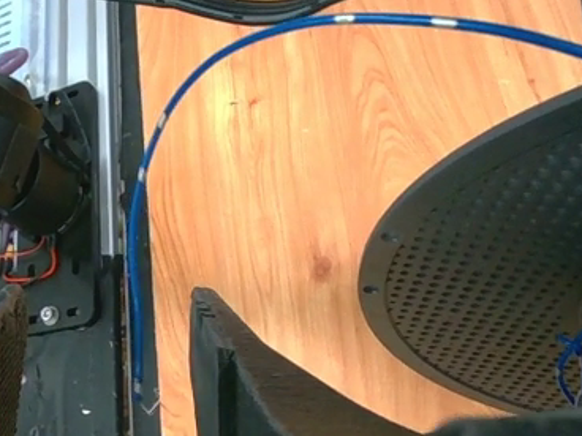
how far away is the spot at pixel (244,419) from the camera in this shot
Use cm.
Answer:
approx. 8.0 cm
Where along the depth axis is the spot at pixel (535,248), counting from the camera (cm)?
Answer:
approx. 17.3 cm
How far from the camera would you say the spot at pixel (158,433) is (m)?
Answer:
approx. 0.423 m
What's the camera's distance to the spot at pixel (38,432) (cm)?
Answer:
approx. 44.1 cm
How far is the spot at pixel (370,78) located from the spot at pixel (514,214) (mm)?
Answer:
approx. 305 mm
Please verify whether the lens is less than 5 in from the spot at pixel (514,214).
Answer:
no
